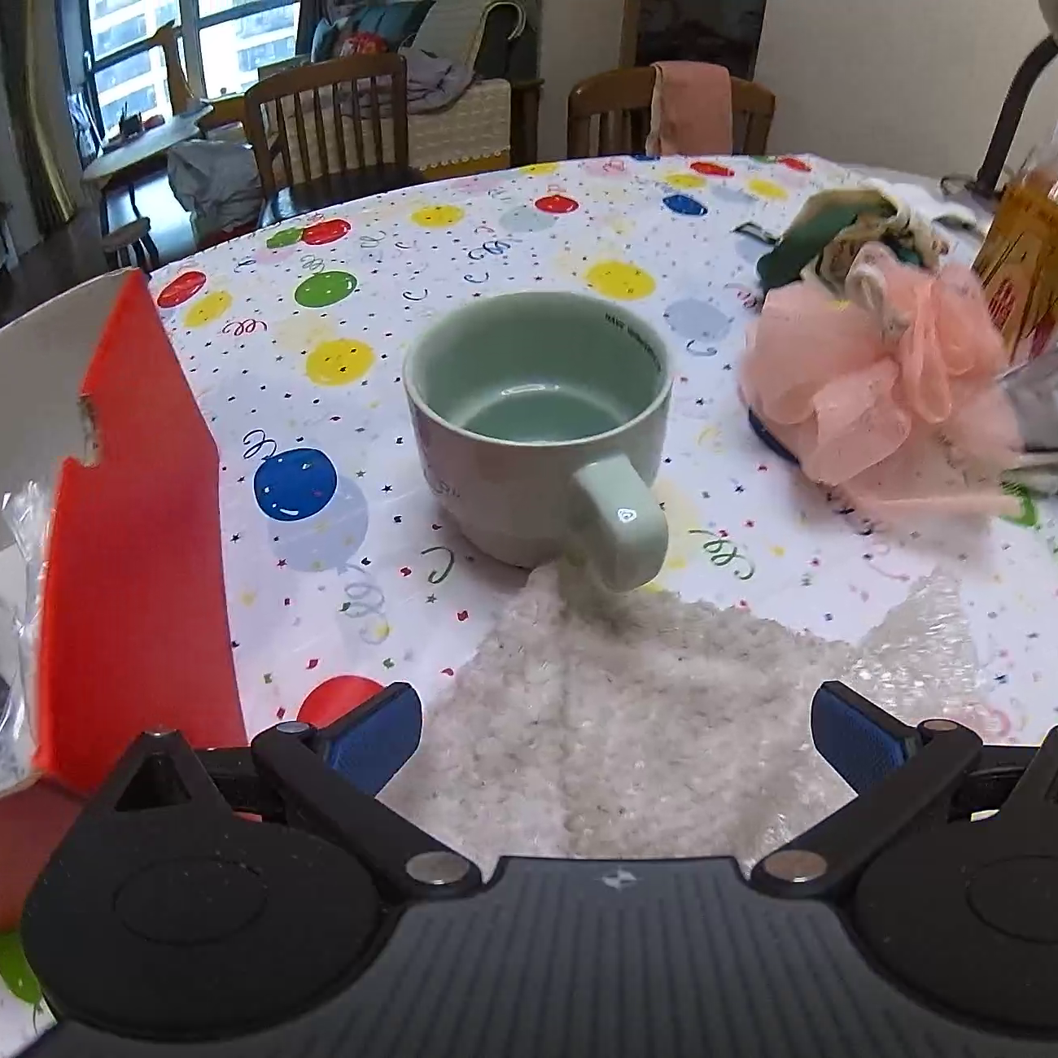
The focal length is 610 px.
the mug at column 539, row 398 depth value - 9.3 inches
camera depth of the fluffy white cloth at column 607, row 725 - 7.4 inches
the mug at column 539, row 398 - width - 3.0 inches
